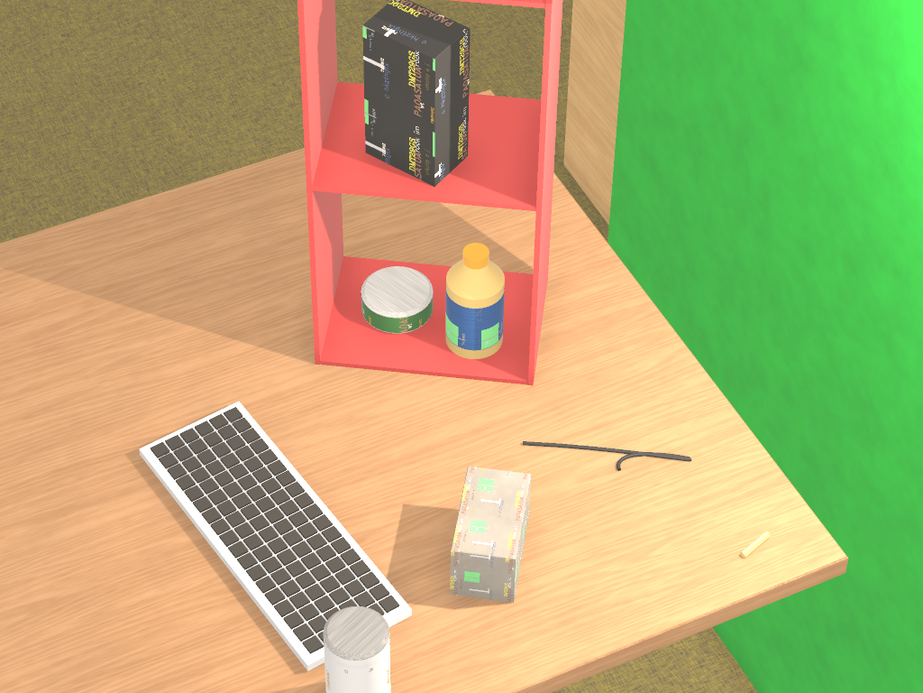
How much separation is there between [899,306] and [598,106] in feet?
4.53

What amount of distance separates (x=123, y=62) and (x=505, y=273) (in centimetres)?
177.6

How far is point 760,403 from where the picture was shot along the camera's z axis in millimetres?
3167

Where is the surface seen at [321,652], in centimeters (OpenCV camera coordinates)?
(-14.6, 31.9, 248.1)

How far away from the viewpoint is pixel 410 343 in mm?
2799

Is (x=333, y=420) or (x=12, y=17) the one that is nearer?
(x=333, y=420)

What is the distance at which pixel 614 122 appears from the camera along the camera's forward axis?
400.3 centimetres

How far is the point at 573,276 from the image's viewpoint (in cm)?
288.7

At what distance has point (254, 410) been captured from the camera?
273.2 cm

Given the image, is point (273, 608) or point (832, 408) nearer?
point (273, 608)

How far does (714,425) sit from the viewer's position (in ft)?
8.94

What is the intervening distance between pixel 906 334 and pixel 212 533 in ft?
2.71

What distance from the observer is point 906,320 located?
8.971 feet

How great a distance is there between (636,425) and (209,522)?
0.50 metres

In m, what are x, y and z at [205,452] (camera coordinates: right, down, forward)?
(-0.287, 0.118, 2.665)

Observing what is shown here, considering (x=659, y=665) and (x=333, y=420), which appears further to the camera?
(x=659, y=665)

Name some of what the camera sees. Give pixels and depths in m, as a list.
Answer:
- box (489, 534): 2.513 m
- bottle (474, 304): 2.717 m

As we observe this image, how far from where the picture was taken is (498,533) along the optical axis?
2514mm
